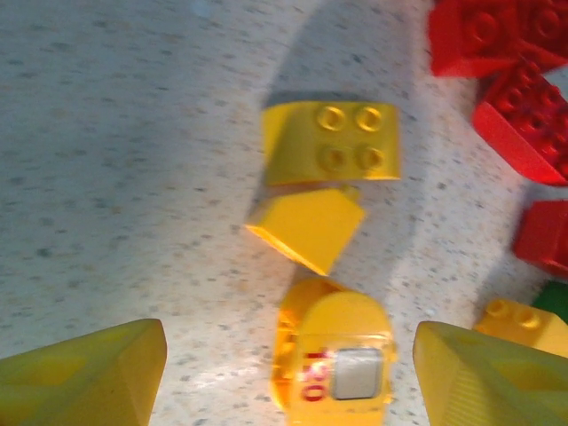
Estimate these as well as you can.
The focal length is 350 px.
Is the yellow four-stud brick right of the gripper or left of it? right
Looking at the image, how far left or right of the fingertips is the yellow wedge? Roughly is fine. 6 millimeters right
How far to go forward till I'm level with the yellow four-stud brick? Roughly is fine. 67 millimeters
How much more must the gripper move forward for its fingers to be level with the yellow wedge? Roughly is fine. 40 millimeters
